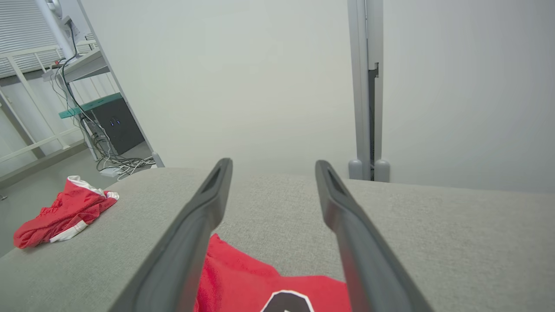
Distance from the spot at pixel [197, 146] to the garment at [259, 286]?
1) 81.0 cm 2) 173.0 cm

1

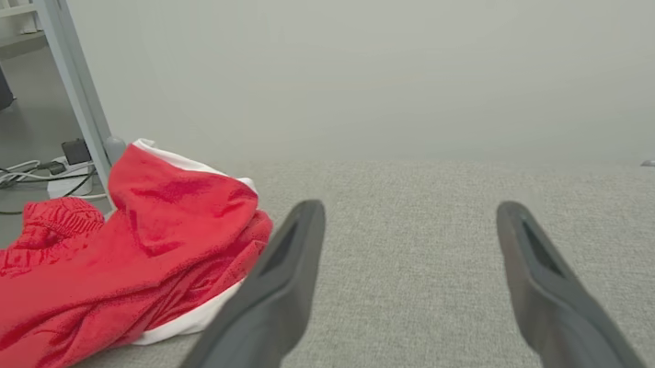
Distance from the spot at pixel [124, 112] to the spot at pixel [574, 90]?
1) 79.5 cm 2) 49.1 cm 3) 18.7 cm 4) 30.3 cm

1

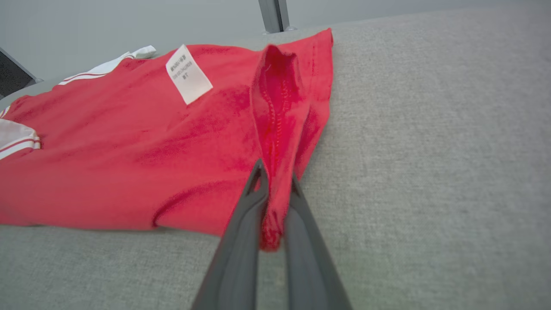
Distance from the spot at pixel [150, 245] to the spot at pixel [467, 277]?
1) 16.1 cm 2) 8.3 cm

1

